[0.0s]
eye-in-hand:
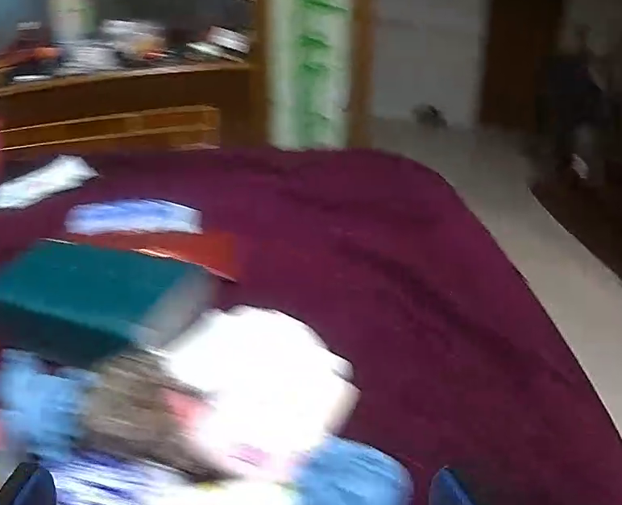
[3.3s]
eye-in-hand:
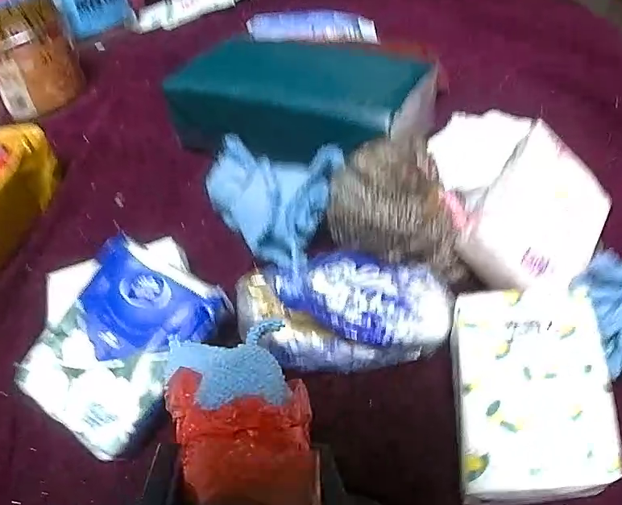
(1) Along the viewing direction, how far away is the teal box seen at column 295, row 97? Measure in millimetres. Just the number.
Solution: 254
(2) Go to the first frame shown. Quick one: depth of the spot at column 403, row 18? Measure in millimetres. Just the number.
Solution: 4121
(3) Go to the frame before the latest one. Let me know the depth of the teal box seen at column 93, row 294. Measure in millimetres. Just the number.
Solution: 287
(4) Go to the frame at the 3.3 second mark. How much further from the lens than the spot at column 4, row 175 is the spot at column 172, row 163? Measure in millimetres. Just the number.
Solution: 64
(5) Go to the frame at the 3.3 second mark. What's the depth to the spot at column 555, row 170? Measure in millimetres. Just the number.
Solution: 206
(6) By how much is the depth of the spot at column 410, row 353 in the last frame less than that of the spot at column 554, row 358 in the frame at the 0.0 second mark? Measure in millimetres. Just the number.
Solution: 146
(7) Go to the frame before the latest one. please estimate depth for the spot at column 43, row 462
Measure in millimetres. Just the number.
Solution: 205
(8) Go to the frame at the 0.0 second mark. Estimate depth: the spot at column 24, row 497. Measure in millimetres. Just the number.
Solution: 79
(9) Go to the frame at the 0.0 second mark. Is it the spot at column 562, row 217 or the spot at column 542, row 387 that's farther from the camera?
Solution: spot at column 562, row 217
